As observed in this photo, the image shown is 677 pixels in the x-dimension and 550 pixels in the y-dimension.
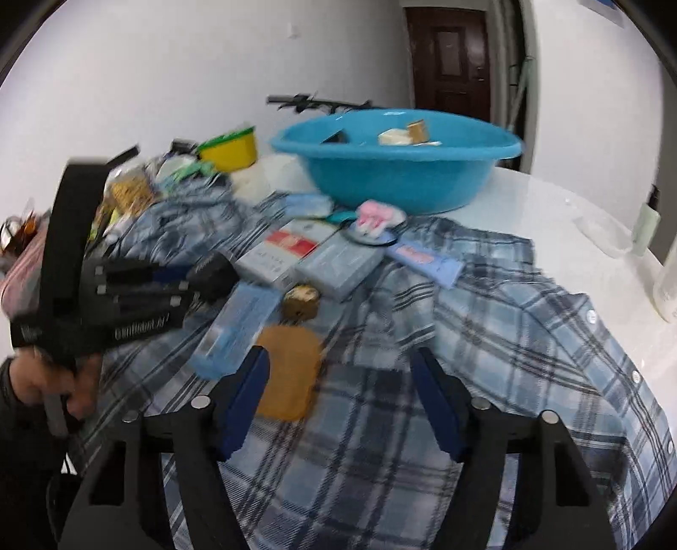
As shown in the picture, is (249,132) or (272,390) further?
(249,132)

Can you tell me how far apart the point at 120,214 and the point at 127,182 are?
7.0 centimetres

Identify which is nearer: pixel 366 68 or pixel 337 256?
pixel 337 256

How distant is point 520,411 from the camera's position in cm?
11.7

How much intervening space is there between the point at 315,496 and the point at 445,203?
0.955 ft

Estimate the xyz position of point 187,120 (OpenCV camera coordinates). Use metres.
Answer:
(-0.521, -0.542, 0.679)

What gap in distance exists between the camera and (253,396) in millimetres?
88

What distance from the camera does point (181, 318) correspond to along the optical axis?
5.45 inches

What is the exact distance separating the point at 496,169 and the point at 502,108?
290.6cm

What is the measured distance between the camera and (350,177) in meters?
0.252

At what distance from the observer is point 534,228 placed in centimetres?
25.7

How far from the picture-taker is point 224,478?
0.361ft

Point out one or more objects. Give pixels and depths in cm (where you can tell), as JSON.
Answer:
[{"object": "clear dish", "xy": [602, 230]}, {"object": "white table", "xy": [551, 211], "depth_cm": 28.6}]

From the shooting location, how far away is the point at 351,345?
0.164 metres

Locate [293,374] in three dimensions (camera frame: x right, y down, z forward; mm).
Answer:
(-26, 58, 143)

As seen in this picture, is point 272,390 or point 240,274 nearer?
point 272,390

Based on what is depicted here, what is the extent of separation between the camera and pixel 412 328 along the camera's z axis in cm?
17.7

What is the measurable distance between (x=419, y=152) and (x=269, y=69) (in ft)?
3.927
